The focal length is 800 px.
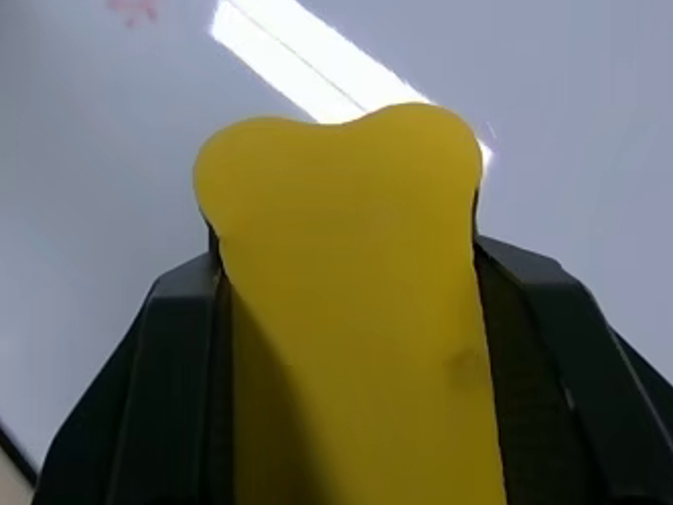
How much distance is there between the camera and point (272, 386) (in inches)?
3.51

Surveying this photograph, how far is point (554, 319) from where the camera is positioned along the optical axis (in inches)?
3.09

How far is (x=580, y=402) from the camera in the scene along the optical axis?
6.9 centimetres

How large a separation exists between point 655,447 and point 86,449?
4.7 centimetres

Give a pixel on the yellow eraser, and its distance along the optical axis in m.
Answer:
(347, 262), 0.094 m

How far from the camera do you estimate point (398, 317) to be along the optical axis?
0.303 ft

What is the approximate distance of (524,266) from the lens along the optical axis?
0.298 ft

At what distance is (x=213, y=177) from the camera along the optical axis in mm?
100

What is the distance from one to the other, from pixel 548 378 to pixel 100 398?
0.040 m

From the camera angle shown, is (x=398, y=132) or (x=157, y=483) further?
(x=398, y=132)

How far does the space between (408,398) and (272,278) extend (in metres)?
0.020

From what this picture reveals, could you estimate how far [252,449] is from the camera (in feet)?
0.287

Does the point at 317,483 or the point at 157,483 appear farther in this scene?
the point at 317,483

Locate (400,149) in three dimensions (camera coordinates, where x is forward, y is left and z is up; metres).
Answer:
(0.102, -0.008, 0.013)

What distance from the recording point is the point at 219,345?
8.1 cm

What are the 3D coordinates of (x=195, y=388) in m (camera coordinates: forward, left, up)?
(0.069, 0.012, -0.012)
